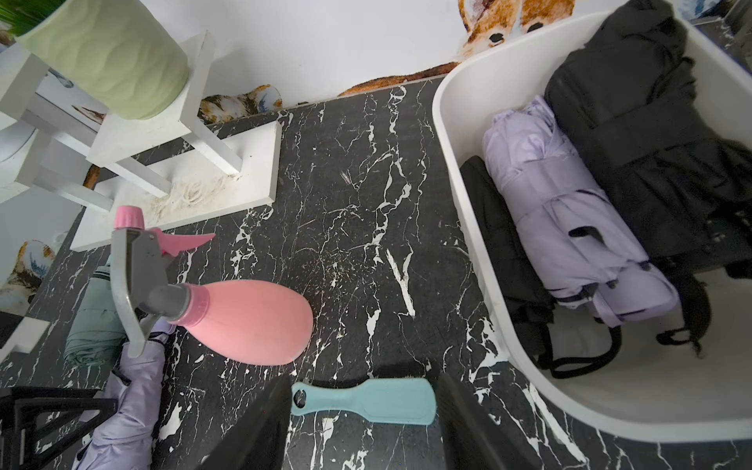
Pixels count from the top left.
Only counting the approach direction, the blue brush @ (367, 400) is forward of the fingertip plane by 10.2 centimeters.
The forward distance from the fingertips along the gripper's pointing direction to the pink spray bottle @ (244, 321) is 11.6 centimeters.
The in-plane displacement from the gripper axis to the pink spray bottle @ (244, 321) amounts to 11.0 centimeters left and 7.9 centimeters down.
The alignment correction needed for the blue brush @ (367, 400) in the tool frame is 0.1 centimeters right and 16.1 centimeters down.
